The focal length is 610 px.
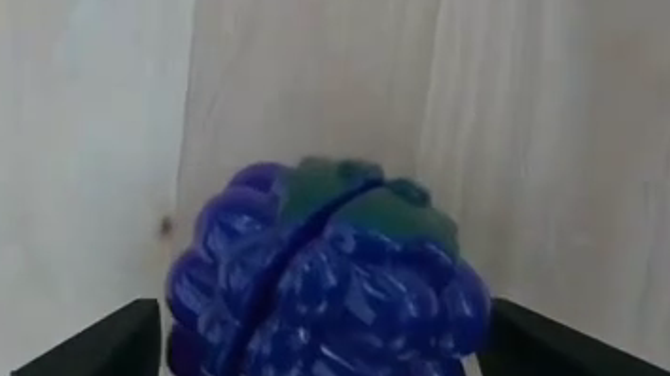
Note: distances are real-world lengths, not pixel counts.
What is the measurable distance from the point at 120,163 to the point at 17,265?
3.2cm

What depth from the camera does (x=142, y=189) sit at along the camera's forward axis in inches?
4.84

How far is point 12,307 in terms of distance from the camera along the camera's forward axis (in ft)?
0.41

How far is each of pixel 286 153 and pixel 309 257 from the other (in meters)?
0.04

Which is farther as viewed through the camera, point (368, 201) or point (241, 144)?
point (241, 144)

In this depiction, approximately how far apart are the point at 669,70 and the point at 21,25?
127 millimetres

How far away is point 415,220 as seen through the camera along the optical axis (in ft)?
0.32

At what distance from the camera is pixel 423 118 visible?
0.12 meters

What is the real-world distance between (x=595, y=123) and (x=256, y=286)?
0.243 feet

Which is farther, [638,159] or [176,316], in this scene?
[638,159]

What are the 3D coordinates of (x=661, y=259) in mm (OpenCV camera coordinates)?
(62, 14, 124)

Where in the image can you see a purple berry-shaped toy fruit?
(318, 333)

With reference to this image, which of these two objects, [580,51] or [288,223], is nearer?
[288,223]

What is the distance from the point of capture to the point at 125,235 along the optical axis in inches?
4.86

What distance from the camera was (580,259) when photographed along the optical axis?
12.4 cm

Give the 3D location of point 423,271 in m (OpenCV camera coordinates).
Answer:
(0.012, 0.012, 0.090)

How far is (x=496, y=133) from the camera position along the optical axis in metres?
0.12

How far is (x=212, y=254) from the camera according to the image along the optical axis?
0.311 ft
